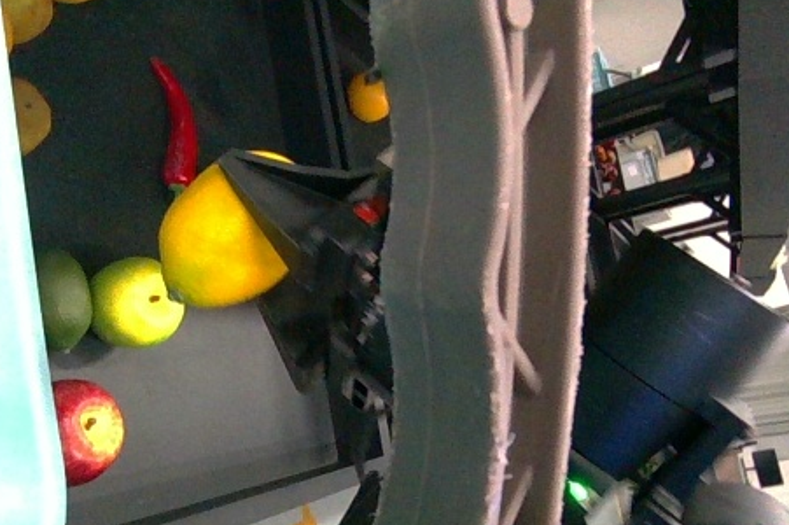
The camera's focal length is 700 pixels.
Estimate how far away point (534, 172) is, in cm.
6.5
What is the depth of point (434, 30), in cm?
6.3
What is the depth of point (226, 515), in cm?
66.4
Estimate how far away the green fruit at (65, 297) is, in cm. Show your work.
True size: about 7.6 cm
Endpoints: (60, 251), (71, 347)
Size in pixels = sqrt((71 - 60)^2 + (347 - 251)^2) = 97 px
Depth = focal length * true size / size in pixels = 700 * 7.6 / 97 = 54.8 cm
